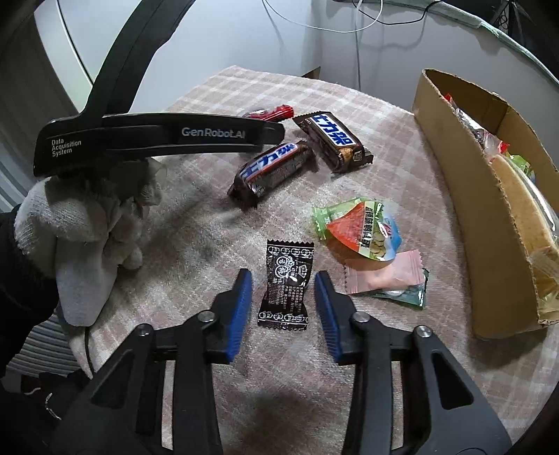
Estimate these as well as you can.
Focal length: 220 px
The depth of point (293, 324) is 11.0 centimetres.
Point (362, 253) appears at a camera distance of 11.2 centimetres.
Between point (423, 293) and point (450, 163), the one that comes first in depth is point (423, 293).
The distance between the camera and point (338, 282) comes out to 12.2 centimetres.
